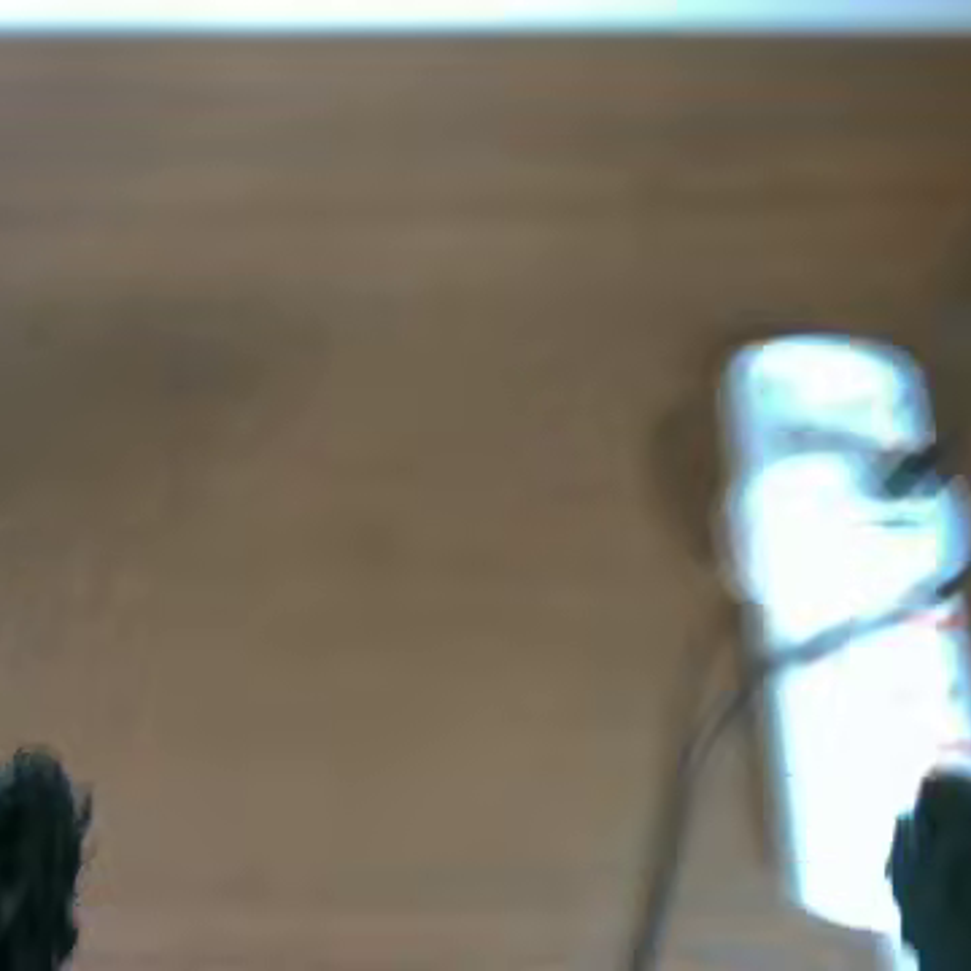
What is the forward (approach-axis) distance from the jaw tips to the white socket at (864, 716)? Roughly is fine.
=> 6 inches.
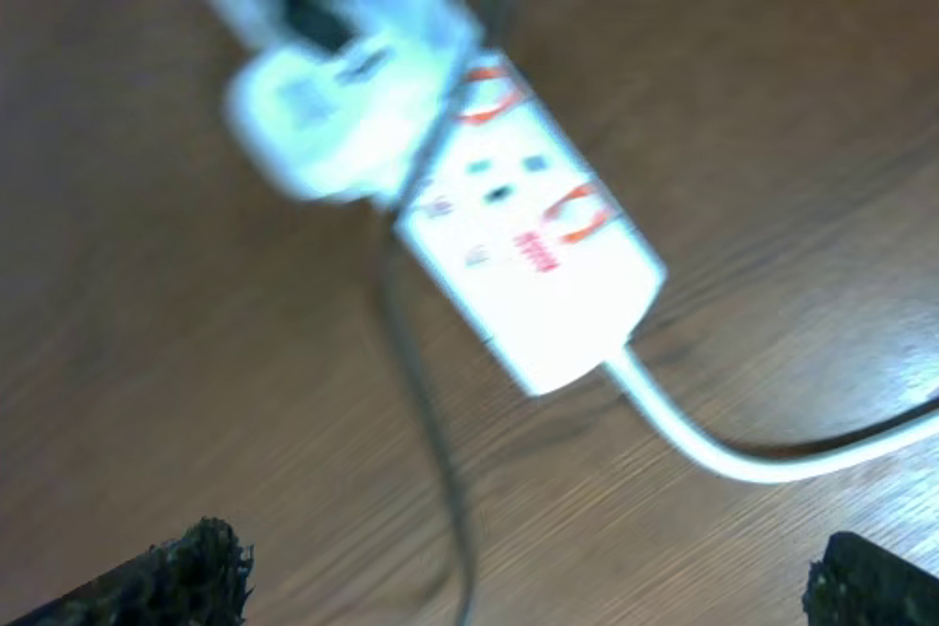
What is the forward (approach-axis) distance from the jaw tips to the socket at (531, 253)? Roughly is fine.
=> 6 inches.
